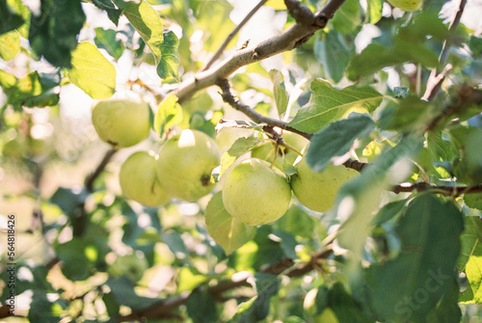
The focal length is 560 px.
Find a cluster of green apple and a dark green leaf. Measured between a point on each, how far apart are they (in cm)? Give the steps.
Cluster of green apple: pixel (199, 161), depth ≈ 53.1 cm
Dark green leaf: pixel (333, 104), depth ≈ 46.4 cm
Difference in the image plane ≈ 12.5 cm
Depth difference = 53.1 − 46.4 = 6.7 cm
Distance = √(difference in the image plane² + depth difference²) = √(12.5² + 6.7²) = 14.2 cm
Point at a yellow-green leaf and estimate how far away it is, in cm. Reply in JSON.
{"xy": [93, 71], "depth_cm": 52.1}
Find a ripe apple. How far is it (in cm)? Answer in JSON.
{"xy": [188, 165], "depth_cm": 52.6}
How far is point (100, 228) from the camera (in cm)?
76.0
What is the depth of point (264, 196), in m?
0.456
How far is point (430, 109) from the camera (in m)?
0.352
